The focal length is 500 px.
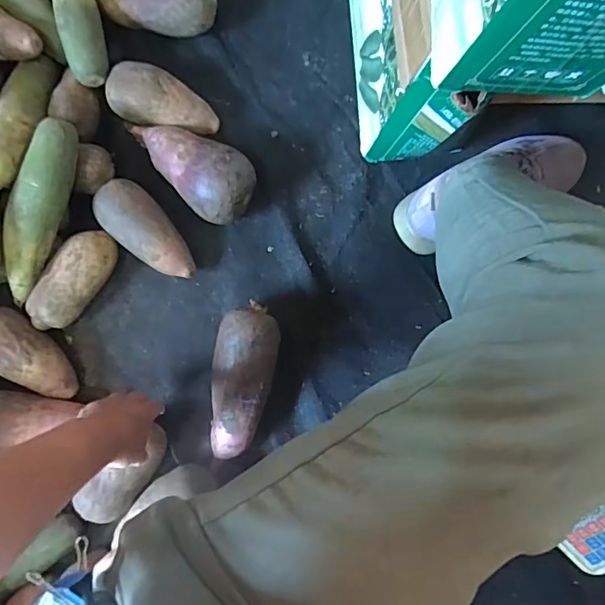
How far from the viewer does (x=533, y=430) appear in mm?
225

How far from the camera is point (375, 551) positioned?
0.253 m

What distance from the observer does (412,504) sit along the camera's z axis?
9.74 inches

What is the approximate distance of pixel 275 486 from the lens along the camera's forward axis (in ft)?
0.944

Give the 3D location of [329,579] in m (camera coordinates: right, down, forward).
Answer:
(0.014, 0.141, 0.256)

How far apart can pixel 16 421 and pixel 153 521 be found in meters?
0.362

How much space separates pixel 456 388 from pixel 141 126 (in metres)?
0.547

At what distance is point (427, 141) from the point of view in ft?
1.791

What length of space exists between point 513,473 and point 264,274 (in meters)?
0.468

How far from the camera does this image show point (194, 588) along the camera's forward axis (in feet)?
0.917

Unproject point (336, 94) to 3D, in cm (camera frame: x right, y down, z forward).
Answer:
(4.6, -27.8, 67.3)

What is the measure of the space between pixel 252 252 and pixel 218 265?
4.9cm

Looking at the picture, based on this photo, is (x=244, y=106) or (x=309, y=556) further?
(x=244, y=106)

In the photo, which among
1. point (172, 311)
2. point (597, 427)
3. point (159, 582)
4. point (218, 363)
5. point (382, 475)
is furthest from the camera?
point (172, 311)

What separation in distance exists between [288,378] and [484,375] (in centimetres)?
43.0

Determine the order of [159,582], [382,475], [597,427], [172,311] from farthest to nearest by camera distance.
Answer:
1. [172,311]
2. [159,582]
3. [382,475]
4. [597,427]

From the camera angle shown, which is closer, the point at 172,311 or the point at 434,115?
the point at 434,115

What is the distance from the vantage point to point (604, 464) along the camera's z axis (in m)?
0.227

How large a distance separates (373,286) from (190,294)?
24.0 centimetres

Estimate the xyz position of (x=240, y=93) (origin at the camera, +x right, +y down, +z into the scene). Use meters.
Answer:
(-0.082, -0.278, 0.669)

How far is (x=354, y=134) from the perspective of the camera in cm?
66.8

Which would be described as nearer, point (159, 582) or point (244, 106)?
point (159, 582)

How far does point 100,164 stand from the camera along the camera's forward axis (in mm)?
629
